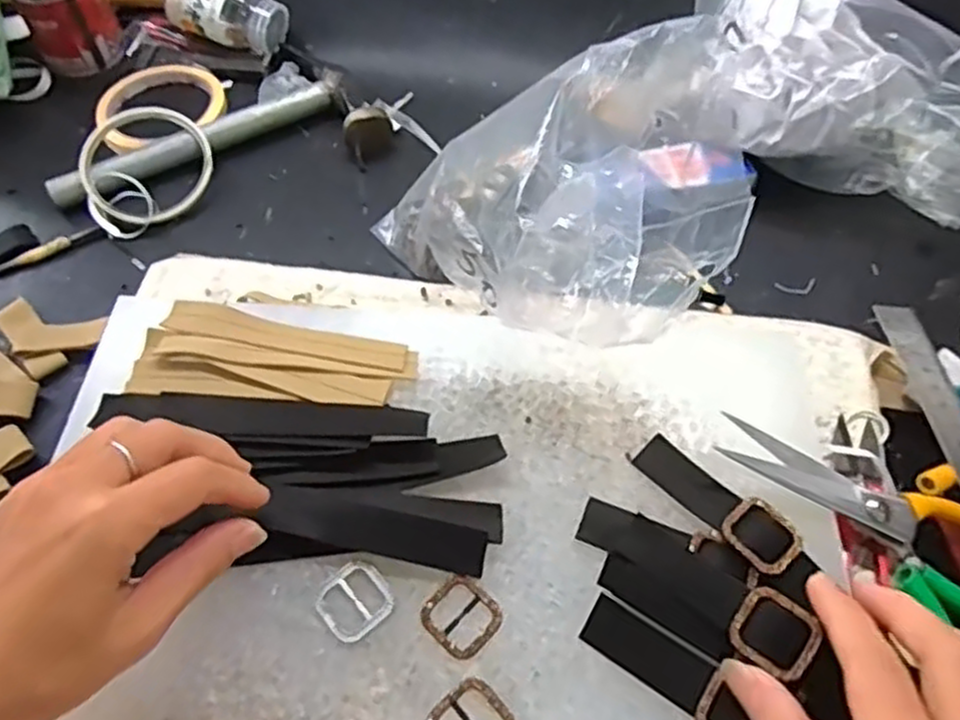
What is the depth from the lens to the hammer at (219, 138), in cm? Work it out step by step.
Edge pixels: (49, 197), (340, 90)
Actual size across the view ≈ 21.6 cm
Size in the image = √((340 − 49)² + (197 − 90)²) = 310 px
Focal length ≈ 750 px
Distance = focal length × actual size ÷ size in the image = 750 × 21.6 ÷ 310 = 52.3 cm
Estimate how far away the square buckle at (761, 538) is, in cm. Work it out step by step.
Edge pixels: (732, 509), (791, 566)
Actual size across the view ≈ 3.5 cm
Size in the image = √((791 − 732)² + (566 − 509)²) = 82 px
Distance = focal length × actual size ÷ size in the image = 750 × 3.5 ÷ 82 = 32.0 cm
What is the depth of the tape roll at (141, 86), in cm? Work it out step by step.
Edge pixels: (94, 124), (221, 80)
Actual size across the view ≈ 10.1 cm
Size in the image = √((221 − 94)² + (124 − 80)²) = 134 px
Distance = focal length × actual size ÷ size in the image = 750 × 10.1 ÷ 134 = 56.5 cm
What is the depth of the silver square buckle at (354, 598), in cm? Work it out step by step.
Edge pixels: (326, 628), (383, 577)
Actual size across the view ≈ 3.2 cm
Size in the image = √((383 − 326)² + (628 − 577)²) = 76 px
Distance = focal length × actual size ÷ size in the image = 750 × 3.2 ÷ 76 = 31.6 cm
